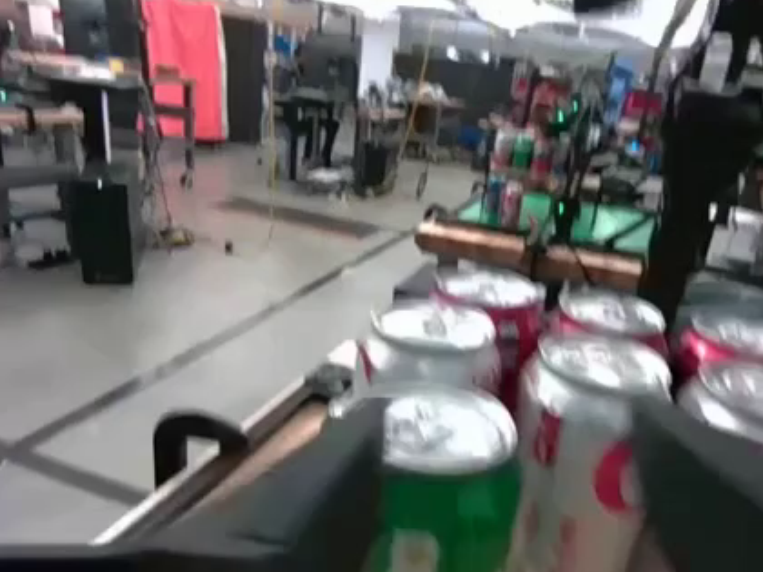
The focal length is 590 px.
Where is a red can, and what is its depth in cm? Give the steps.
Location: (596, 311)
Edge pixels: (561, 307), (663, 329)
Apparent size = √((663 - 561)² + (329 - 307)²) = 104 px
Physical size ≈ 5.2 cm
Distance from the camera = focal length · physical size / apparent size = 590 · 5.2 / 104 = 29.5 cm
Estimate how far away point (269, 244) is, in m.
4.179
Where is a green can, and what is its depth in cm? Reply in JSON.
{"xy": [451, 436], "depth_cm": 17.2}
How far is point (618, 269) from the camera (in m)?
1.603
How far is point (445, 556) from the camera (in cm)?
16.6
